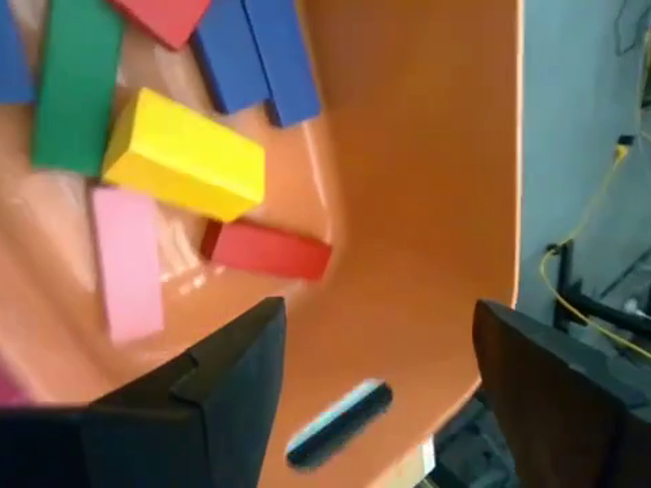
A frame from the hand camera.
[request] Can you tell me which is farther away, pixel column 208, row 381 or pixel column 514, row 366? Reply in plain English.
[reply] pixel column 514, row 366
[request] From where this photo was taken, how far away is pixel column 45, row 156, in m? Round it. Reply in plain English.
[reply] 0.17 m.
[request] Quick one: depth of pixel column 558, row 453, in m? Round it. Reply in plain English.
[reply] Approximately 0.08 m.
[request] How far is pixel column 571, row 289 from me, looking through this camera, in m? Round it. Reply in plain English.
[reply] It's about 2.66 m away.
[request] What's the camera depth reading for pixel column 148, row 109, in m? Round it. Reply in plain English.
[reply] Roughly 0.17 m from the viewpoint.
